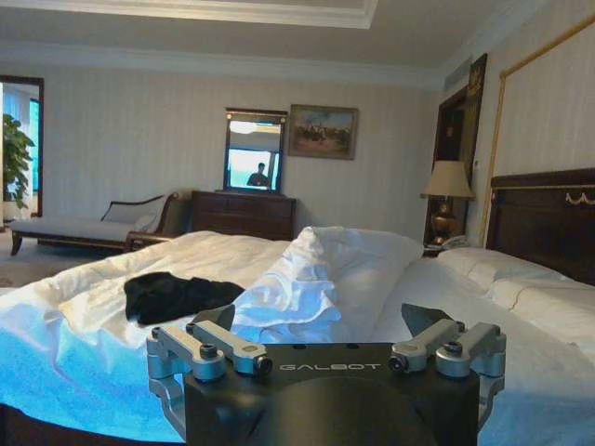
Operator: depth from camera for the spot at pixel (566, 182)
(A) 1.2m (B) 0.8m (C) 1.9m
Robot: C
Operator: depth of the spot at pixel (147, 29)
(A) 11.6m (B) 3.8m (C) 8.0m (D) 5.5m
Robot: B
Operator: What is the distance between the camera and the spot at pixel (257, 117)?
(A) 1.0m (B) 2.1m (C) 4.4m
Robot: C
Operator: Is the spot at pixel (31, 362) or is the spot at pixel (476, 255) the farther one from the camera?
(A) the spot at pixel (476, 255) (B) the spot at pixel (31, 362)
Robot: A
